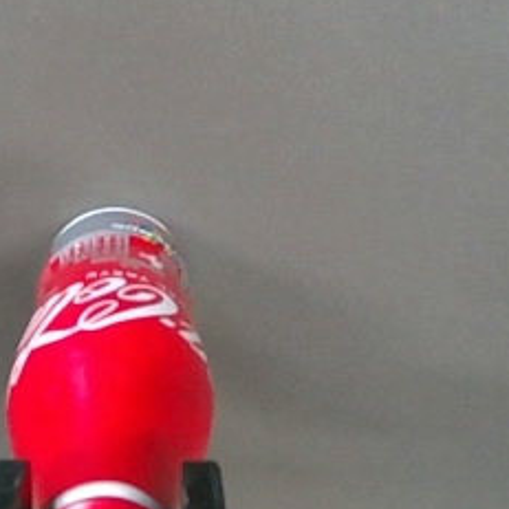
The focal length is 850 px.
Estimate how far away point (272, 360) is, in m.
0.319
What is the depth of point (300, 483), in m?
0.333
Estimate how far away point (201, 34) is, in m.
0.290
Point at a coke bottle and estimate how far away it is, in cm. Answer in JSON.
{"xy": [109, 413], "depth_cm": 15.9}
